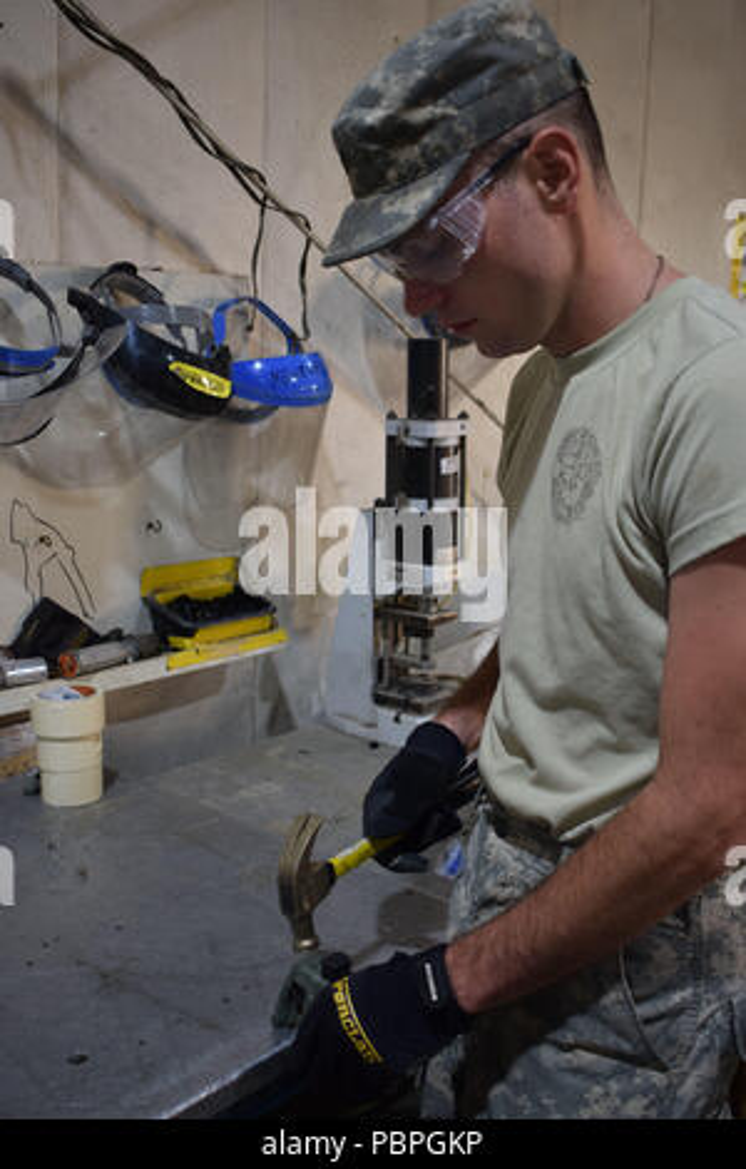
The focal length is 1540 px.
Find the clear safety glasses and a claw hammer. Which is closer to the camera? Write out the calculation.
Clear safety glasses: at (446, 232), depth ≈ 147.5 cm
Claw hammer: at (329, 871), depth ≈ 177.8 cm
Comparison: 147.5 < 177.8
Closer: clear safety glasses
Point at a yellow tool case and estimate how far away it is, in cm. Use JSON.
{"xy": [207, 610], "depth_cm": 246.6}
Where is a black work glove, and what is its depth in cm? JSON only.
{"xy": [374, 1030], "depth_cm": 150.6}
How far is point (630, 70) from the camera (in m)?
3.366
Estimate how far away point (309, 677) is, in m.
2.850
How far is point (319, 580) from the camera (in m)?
2.810
